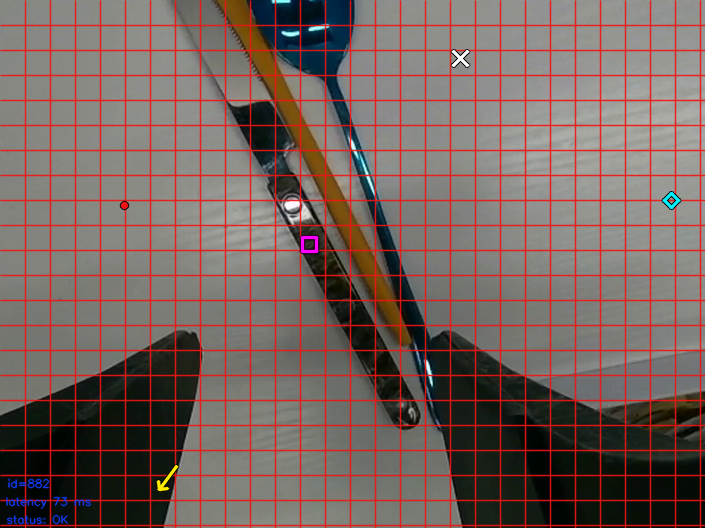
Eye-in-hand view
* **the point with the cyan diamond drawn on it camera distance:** 22 cm
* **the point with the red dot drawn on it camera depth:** 22 cm
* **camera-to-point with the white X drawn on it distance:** 22 cm
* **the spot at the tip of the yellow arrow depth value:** 12 cm
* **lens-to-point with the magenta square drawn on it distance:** 21 cm
